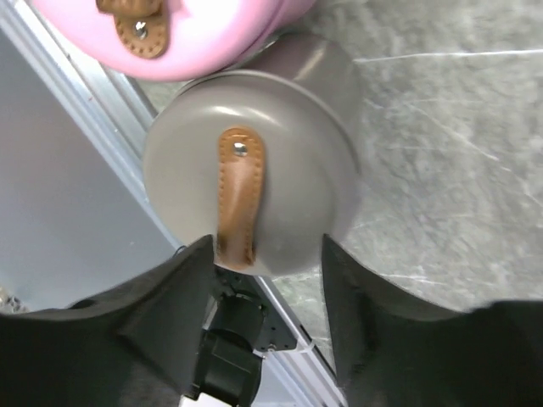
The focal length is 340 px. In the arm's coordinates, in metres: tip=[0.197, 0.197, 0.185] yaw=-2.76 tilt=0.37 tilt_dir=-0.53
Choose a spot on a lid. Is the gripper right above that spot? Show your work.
Lid: pixel (310, 194)
Going straight down, the gripper lands at: (271, 230)
Offset right in the picture ≈ 0.017 m
Offset up in the picture ≈ 0.021 m
Picture right, in the arm's axes = (cos(yaw), sin(yaw)) = (cos(-2.76), sin(-2.76)) = (-0.928, -0.372)
Picture up, in the arm's axes = (-sin(yaw), cos(yaw)) = (0.372, -0.928)
Move = offset right · picture right + offset up · picture up = 0.017 · (-0.928, -0.372) + 0.021 · (0.372, -0.928) = (-0.008, -0.026) m
Target = tip + move = (0.197, 0.197) + (-0.008, -0.026) = (0.189, 0.171) m
Distance to move = √((-0.008)² + (-0.026)²) = 0.027 m
Lined up (within 0.02 m)? 0.027 ≥ 0.02, so no
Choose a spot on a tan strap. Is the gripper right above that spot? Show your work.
Tan strap: pixel (242, 154)
Going straight down, the gripper lands at: (271, 230)
Offset right in the picture ≈ -0.010 m
Offset up in the picture ≈ 0.039 m
Picture right, in the arm's axes = (cos(yaw), sin(yaw)) = (cos(-2.76), sin(-2.76)) = (-0.928, -0.372)
Picture up, in the arm's axes = (-sin(yaw), cos(yaw)) = (0.372, -0.928)
Move = offset right · picture right + offset up · picture up = -0.010 · (-0.928, -0.372) + 0.039 · (0.372, -0.928) = (0.024, -0.032) m
Target = tip + move = (0.197, 0.197) + (0.024, -0.032) = (0.221, 0.165) m
Distance to move = √(0.024² + (-0.032)²) = 0.040 m
Lined up (within 0.02 m)? 0.040 ≥ 0.02, so no
